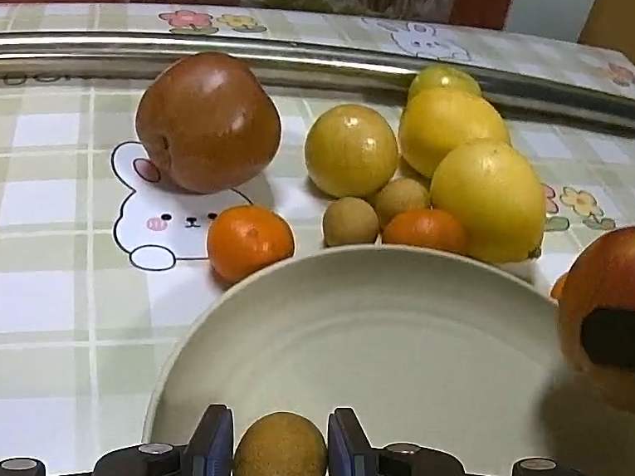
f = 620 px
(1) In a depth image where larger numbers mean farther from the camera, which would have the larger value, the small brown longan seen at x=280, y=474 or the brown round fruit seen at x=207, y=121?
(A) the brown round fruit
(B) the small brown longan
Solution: (A) the brown round fruit
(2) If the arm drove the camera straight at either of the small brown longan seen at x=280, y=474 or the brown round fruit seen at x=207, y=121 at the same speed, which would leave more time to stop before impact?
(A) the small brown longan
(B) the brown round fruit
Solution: (B) the brown round fruit
